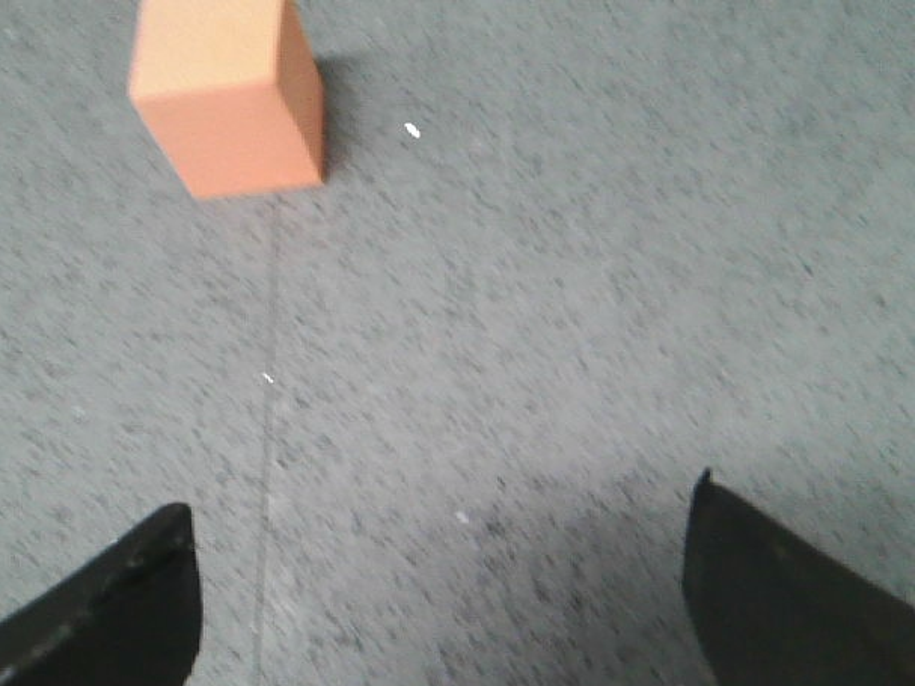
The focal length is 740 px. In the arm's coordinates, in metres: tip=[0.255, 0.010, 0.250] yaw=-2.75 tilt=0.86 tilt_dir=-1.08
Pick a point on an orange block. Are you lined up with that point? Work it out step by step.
Orange block: at (226, 83)
Where the gripper would land, going straight down: (495, 652)
Gap right in the image ≈ -0.088 m
Gap up in the image ≈ 0.195 m
Image right, in the arm's axes = (cos(yaw), sin(yaw)) = (cos(-2.75), sin(-2.75)) = (-0.924, -0.382)
Image up, in the arm's axes = (-sin(yaw), cos(yaw)) = (0.382, -0.924)
Move = gap right × image right + gap up × image up = -0.088 × (-0.924, -0.382) + 0.195 × (0.382, -0.924) = (0.156, -0.147) m
Target = tip + move = (0.255, 0.010) + (0.156, -0.147) = (0.411, -0.137) m
Length of the move = √(0.156² + (-0.147)²) = 0.214 m
Lined up (within 0.02 m)? 0.214 ≥ 0.02, so no
